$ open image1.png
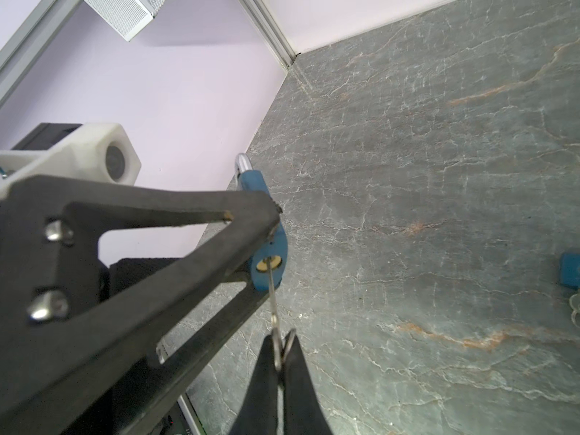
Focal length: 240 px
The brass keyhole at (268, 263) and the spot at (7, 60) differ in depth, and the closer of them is the brass keyhole at (268, 263).
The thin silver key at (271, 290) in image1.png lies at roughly 0.105 meters from the camera.
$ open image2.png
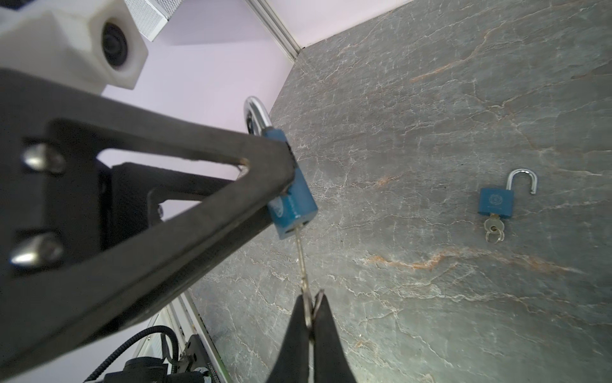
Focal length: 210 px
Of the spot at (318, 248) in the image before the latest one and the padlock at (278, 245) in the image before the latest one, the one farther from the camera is the spot at (318, 248) in the image before the latest one.
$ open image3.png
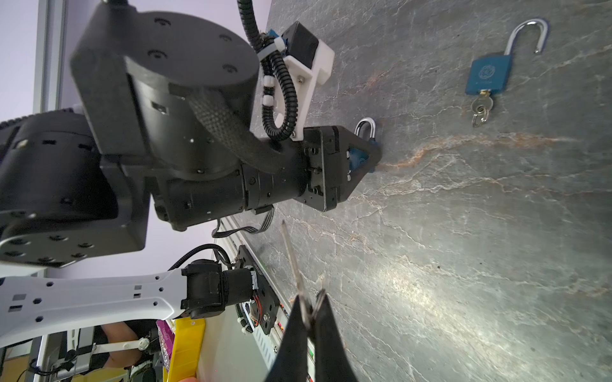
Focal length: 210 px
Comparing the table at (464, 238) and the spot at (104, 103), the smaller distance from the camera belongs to the spot at (104, 103).
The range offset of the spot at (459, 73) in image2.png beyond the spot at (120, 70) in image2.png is 0.188 meters.
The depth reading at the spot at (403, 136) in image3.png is 0.231 meters.
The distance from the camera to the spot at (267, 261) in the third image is 0.436 meters.
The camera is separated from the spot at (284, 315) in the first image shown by 0.341 meters.
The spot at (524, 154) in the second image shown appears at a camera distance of 0.215 meters.
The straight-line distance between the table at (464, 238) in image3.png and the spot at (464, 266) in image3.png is 0.022 meters.
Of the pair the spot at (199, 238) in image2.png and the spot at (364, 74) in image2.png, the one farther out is the spot at (364, 74) in image2.png.
